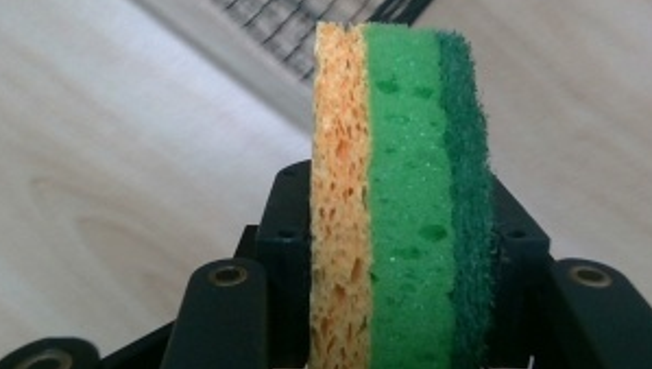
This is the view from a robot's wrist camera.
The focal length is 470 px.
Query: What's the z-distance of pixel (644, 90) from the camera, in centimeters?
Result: 23.4 centimeters
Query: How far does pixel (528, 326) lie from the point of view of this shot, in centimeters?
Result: 7.8 centimeters
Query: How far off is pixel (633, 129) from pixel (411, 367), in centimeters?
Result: 22.2 centimeters
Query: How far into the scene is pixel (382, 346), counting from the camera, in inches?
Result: 2.7 inches
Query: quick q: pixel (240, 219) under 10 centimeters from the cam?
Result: no
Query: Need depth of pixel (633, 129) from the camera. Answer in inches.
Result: 9.1 inches
